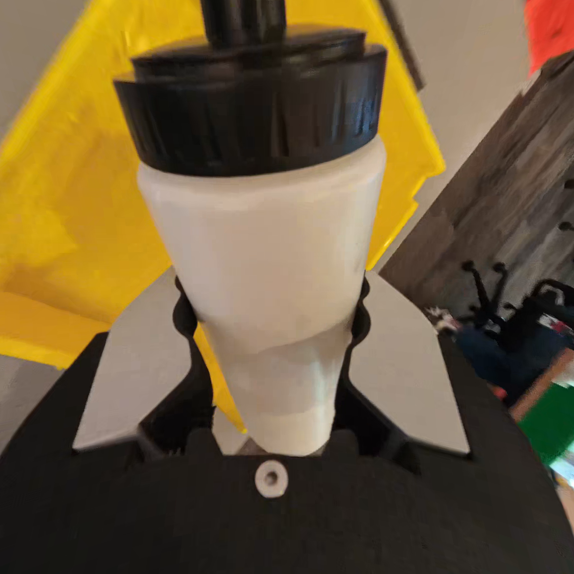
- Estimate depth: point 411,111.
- Roughly 0.19 metres.
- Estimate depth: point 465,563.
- Roughly 0.04 metres.
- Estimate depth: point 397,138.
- Roughly 0.22 metres.
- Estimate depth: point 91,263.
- Roughly 0.21 metres.
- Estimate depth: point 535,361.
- Roughly 1.39 metres.
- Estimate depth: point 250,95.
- Roughly 0.05 metres.
